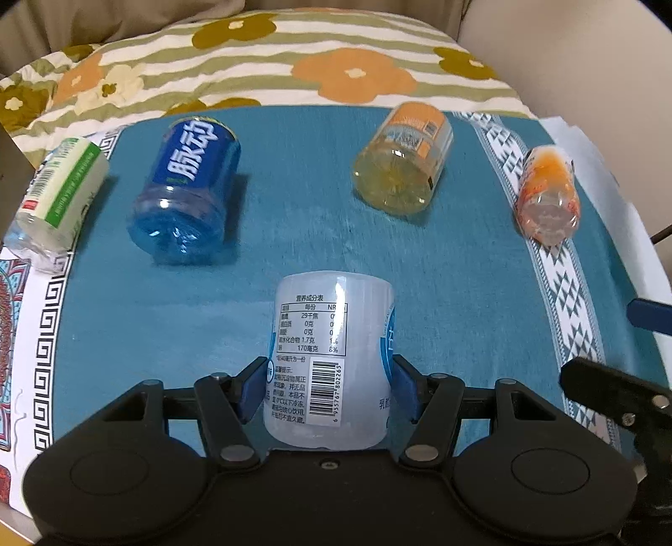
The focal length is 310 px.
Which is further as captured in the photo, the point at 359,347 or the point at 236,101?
the point at 236,101

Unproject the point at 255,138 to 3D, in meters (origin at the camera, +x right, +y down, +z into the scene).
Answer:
(-0.067, -0.138, 0.253)

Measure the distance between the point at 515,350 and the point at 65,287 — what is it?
0.354m

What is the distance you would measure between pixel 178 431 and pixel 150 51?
1.062 m

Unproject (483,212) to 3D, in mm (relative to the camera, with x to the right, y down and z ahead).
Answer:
(132, -68, 241)

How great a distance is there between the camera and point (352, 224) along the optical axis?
0.224 meters

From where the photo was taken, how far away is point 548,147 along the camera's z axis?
8.51 inches

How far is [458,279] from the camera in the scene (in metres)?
0.214

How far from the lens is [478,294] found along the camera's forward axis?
0.692 ft

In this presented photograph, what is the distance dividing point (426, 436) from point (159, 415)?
0.072 metres

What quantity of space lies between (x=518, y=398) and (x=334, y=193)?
194 mm

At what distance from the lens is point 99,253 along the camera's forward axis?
200 millimetres

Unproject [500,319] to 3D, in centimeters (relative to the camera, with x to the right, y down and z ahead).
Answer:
(12.5, 2.0, 20.5)

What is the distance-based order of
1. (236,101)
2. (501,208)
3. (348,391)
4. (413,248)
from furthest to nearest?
(236,101)
(501,208)
(413,248)
(348,391)

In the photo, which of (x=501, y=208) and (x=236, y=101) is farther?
(x=236, y=101)

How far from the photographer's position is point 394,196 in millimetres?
210

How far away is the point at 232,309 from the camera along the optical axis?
0.194 meters

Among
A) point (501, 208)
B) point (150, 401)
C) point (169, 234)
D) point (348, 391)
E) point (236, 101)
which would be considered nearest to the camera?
point (150, 401)

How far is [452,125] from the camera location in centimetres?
28.6

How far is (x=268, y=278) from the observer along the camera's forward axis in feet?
0.668

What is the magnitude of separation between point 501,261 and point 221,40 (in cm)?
93.3

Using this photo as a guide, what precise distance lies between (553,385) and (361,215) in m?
0.201

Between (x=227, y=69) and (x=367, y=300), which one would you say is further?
(x=227, y=69)
